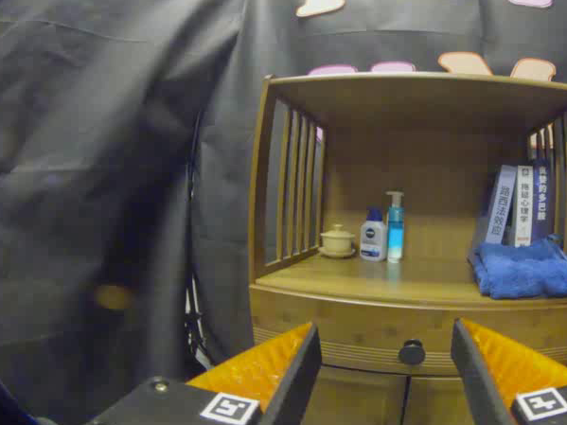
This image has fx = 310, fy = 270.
Do you think the wooden countertop located at (429, 285) or the drawer knob located at (412, 352) is closer to the camera? -> the drawer knob
Compare the spot at (257, 274) with the folded blue towel located at (528, 271): which one is closer to the camera? -> the folded blue towel located at (528, 271)
At what distance from the camera does the small lidded cup located at (337, 240) appear? -> 29 inches
How far away does the spot at (269, 335) sit from the point where this was shot? -> 19 inches
Work out whether the spot at (274, 407) or the spot at (434, 22) is the more distant one. -> the spot at (434, 22)
does the camera sit more than 37 inches from the spot at (410, 281)
(yes/no) -> no
